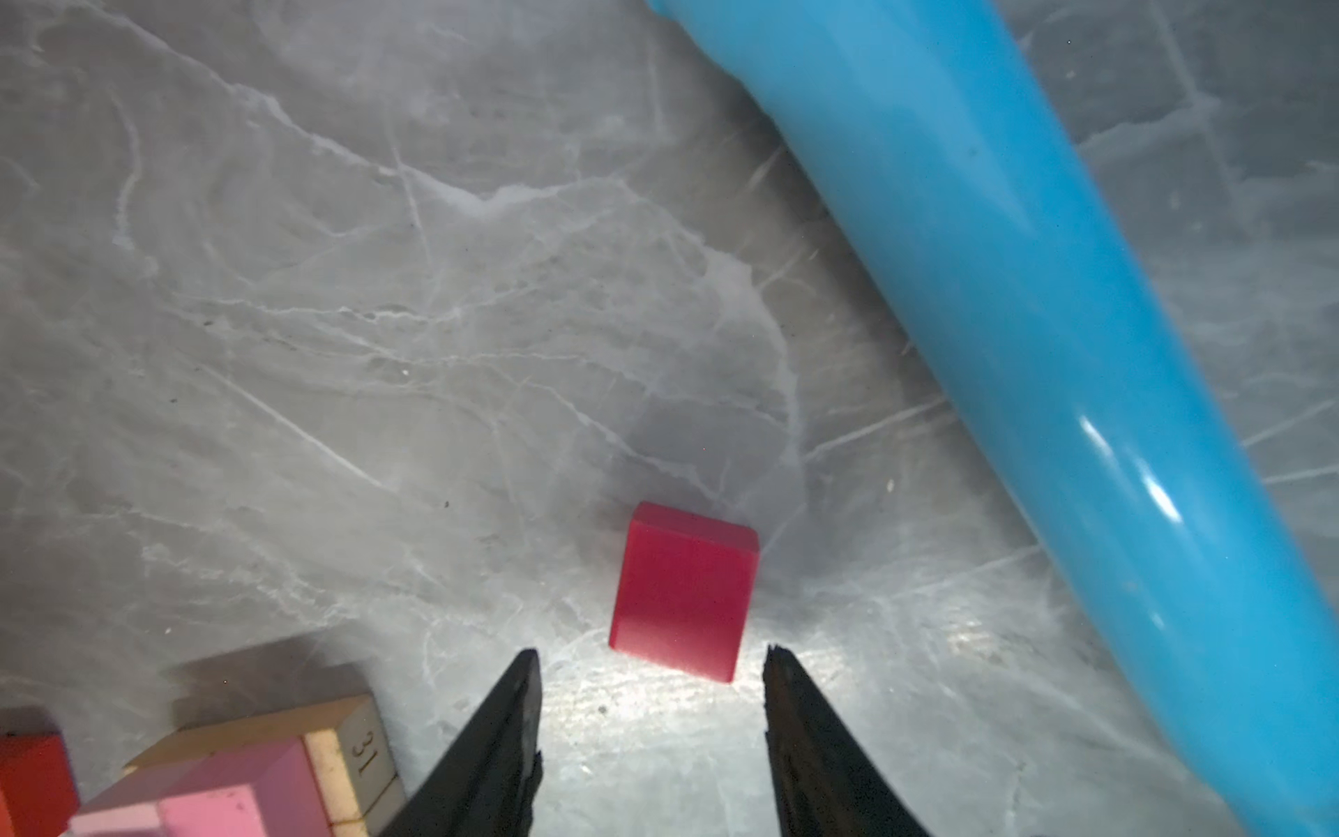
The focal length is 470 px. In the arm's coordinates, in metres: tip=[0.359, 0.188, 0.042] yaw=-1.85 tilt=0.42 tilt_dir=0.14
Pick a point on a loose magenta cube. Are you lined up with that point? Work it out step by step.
Loose magenta cube: pixel (684, 590)
Where the gripper would land: (661, 633)
Error right in the picture ≈ 0.005 m
Error up in the picture ≈ 0.010 m
Picture right, in the arm's axes = (cos(yaw), sin(yaw)) = (cos(-1.85), sin(-1.85)) = (-0.276, -0.961)
Picture up, in the arm's axes = (-sin(yaw), cos(yaw)) = (0.961, -0.276)
Move = error right × picture right + error up × picture up = 0.005 × (-0.276, -0.961) + 0.010 × (0.961, -0.276) = (0.008, -0.008) m
Target = tip + move = (0.359, 0.188) + (0.008, -0.008) = (0.367, 0.180) m
Distance to move = √(0.008² + (-0.008)²) = 0.011 m
Lined up (within 0.02 m)? 0.011 < 0.02, so yes
